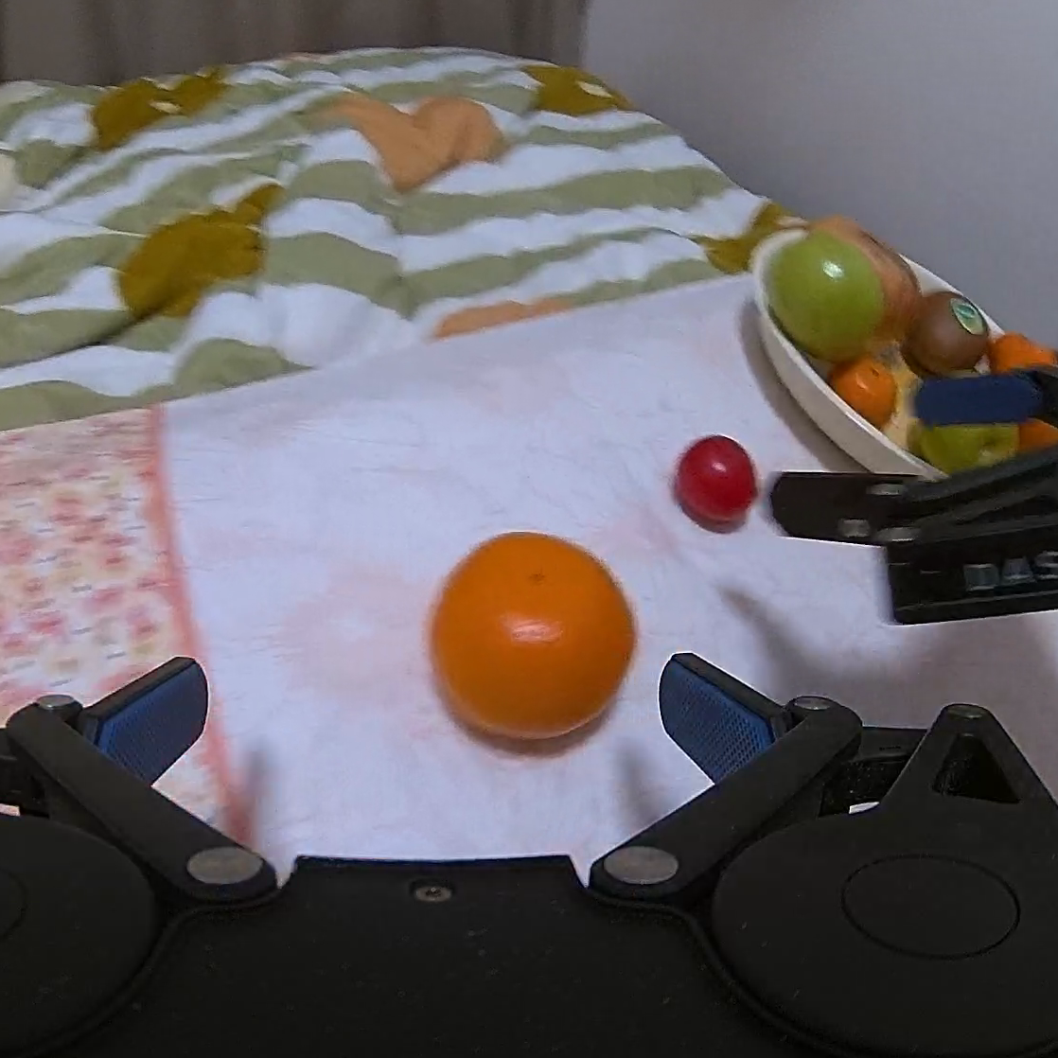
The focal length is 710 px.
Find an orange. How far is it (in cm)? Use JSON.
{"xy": [533, 633], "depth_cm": 17.6}
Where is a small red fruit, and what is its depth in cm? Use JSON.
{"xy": [714, 480], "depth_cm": 24.4}
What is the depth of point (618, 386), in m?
0.30
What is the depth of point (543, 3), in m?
1.15
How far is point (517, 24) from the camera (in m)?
1.23
